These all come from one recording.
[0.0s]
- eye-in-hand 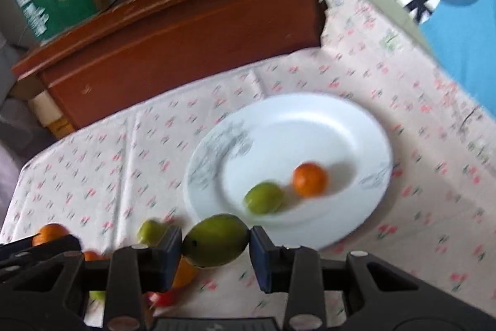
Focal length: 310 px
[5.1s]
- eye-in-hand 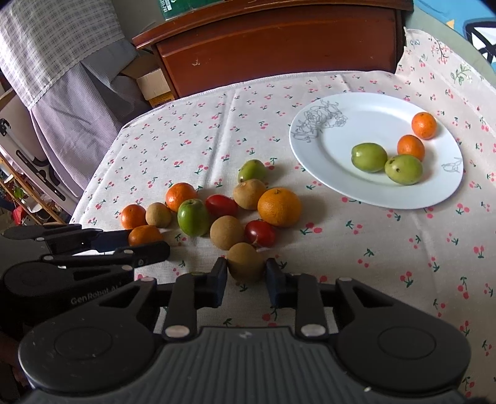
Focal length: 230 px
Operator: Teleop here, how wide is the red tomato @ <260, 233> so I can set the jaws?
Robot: 0.024 m
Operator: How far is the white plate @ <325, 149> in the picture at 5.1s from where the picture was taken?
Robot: 0.225 m
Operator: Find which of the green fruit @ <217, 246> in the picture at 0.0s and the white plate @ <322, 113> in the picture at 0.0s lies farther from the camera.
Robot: the white plate
